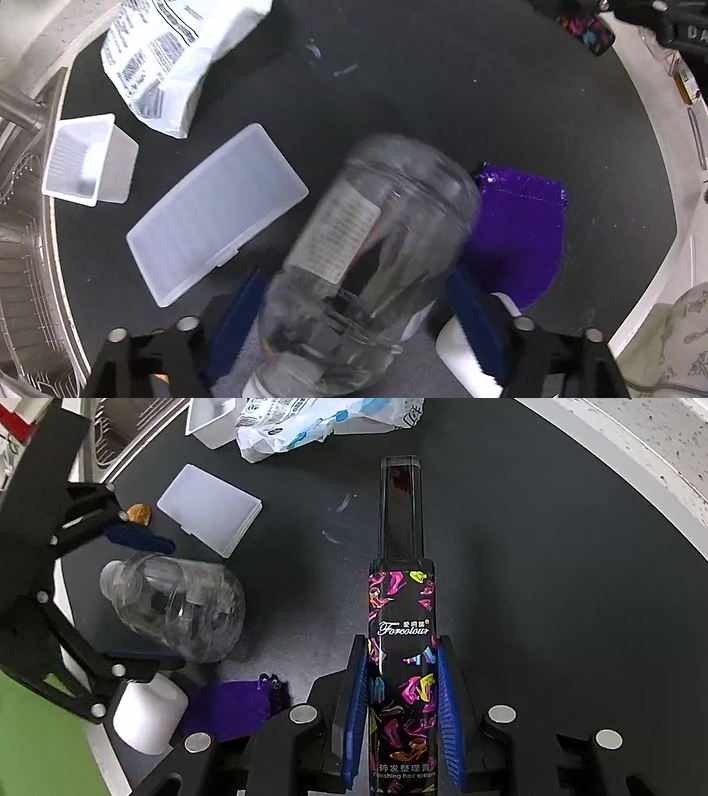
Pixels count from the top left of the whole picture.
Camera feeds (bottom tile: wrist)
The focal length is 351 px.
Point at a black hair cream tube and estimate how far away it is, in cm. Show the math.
Pixel: (402, 610)
Edges: (368, 629), (436, 629)
Span in the image = 436 - 368 = 68 px
Real span ≈ 2.2 cm
Depth = focal length × real span / span in the image = 351 × 2.2 / 68 = 11.4 cm
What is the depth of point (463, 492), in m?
0.226
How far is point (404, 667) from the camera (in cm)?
10.7
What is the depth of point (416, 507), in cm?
13.3
